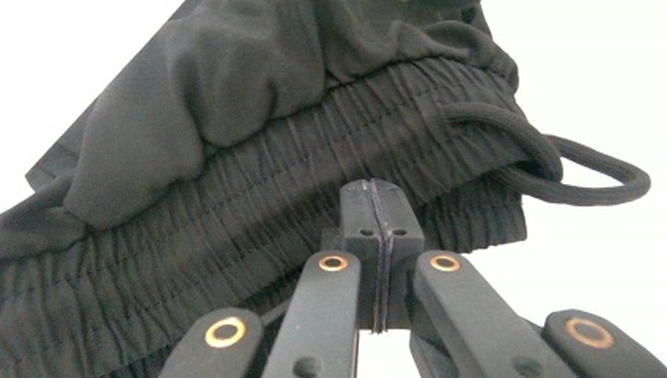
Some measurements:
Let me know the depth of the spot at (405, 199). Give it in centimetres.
~9.1 cm
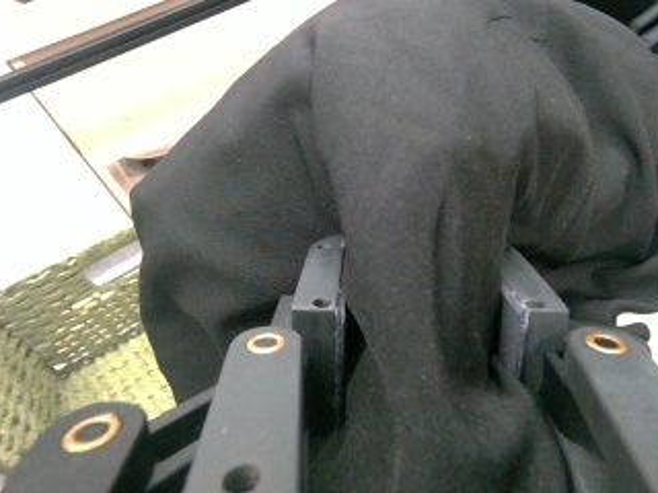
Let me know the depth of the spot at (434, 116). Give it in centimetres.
~7.7 cm
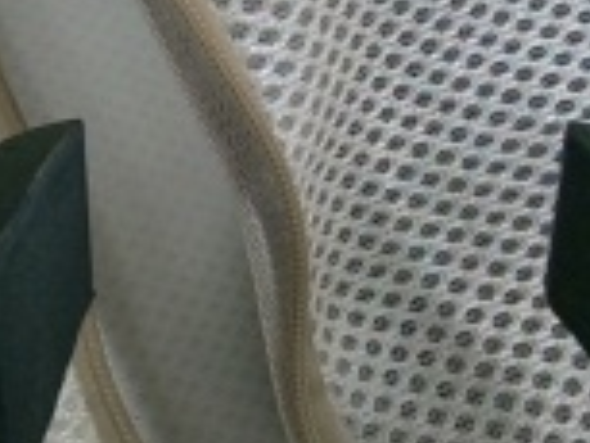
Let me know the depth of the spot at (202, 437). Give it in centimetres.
~15.3 cm
